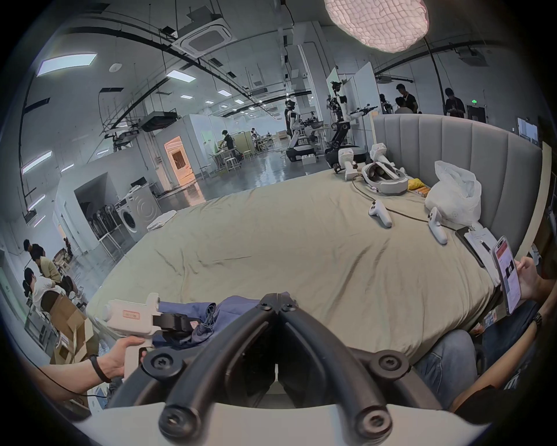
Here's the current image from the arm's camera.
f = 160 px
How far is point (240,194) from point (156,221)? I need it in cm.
roughly 81.2 cm
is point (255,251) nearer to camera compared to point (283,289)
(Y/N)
N
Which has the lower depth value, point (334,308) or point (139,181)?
point (334,308)
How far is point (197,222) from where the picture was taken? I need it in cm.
roughly 91.9 cm
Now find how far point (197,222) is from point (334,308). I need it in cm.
roughly 87.9 cm
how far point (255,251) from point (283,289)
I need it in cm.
roughly 19.7 cm
